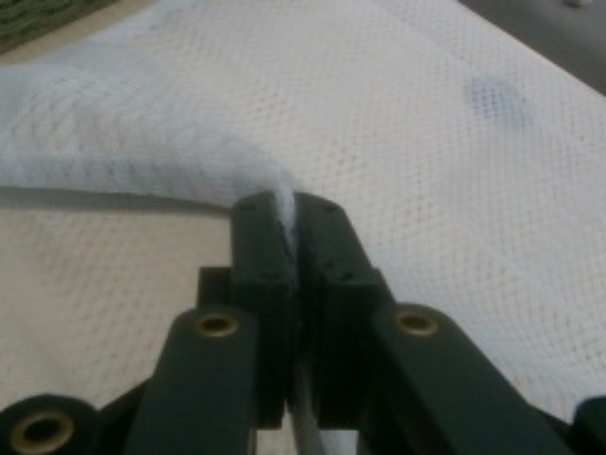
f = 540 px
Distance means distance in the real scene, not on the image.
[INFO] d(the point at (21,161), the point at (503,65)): 31.3 cm
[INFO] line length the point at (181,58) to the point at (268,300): 24.5 cm
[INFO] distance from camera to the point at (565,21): 208.2 cm
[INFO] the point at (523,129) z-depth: 33.7 cm
